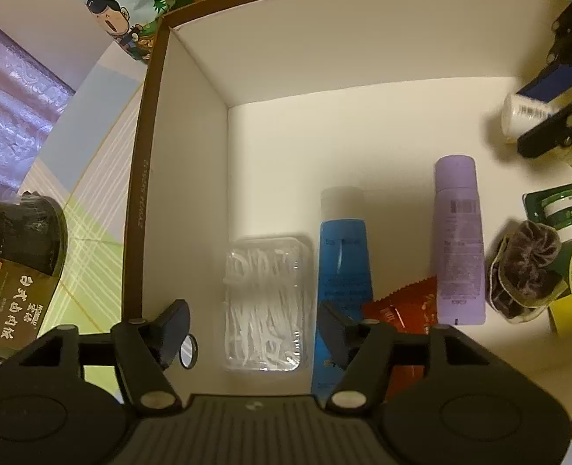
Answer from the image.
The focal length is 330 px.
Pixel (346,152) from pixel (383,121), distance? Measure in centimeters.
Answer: 4.2 centimeters
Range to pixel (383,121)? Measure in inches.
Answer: 9.5 inches
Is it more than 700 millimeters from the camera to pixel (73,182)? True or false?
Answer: False
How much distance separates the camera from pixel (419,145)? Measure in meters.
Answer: 0.230 meters
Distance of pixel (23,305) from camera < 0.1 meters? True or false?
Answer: False
